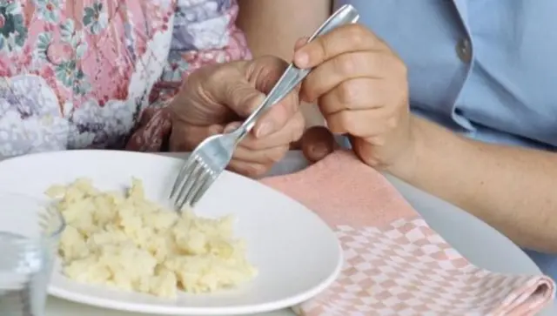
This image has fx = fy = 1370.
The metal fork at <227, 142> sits 97.0 centimetres from the camera.
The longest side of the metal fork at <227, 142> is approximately 18.5 centimetres.
